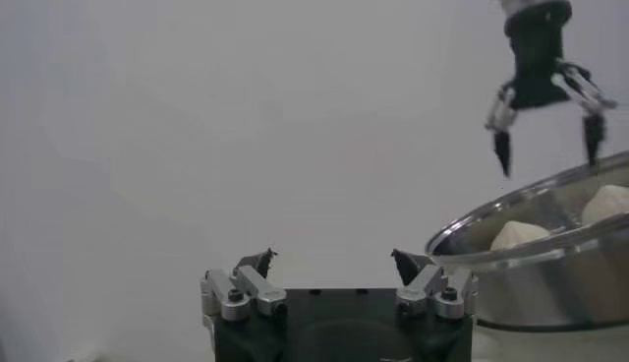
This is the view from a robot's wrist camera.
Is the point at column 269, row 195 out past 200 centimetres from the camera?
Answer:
no
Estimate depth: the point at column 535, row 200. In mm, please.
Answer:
444 millimetres
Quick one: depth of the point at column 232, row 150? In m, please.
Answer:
0.664 metres
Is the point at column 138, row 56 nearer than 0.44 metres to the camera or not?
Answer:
no
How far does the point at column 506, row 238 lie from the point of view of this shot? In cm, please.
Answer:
40.5 centimetres
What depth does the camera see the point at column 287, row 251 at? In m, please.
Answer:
0.660 metres
